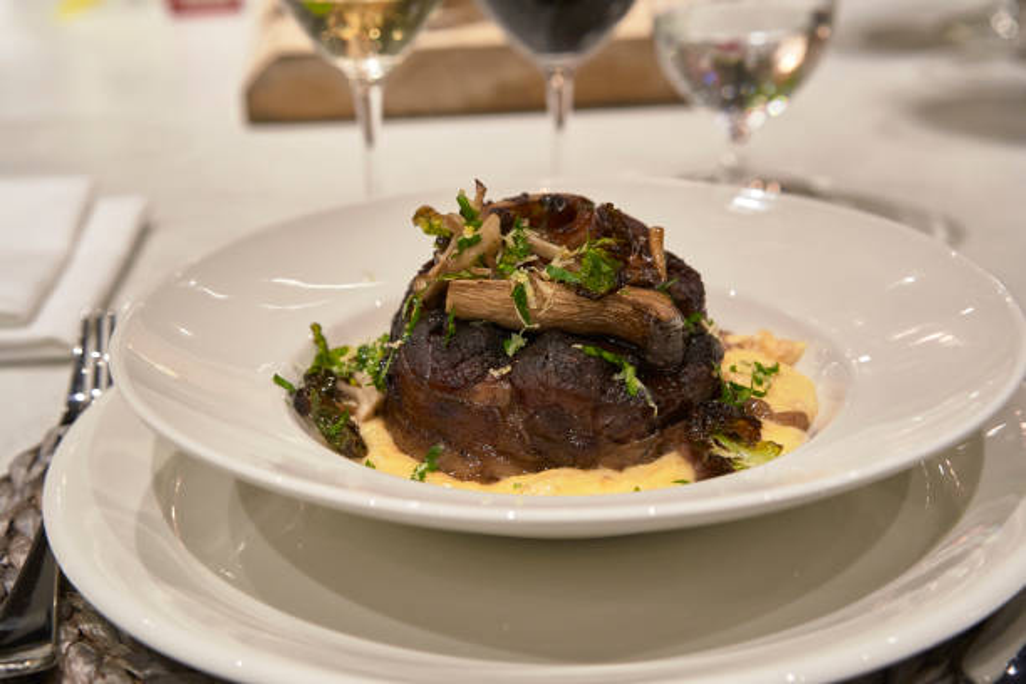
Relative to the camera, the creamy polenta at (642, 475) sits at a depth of 44 cm.
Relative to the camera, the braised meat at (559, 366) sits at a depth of 43 cm.
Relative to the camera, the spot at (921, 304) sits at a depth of 47 cm.
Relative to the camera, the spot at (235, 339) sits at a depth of 48 cm.
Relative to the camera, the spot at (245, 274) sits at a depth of 51 cm.
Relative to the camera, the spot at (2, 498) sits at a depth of 46 cm.
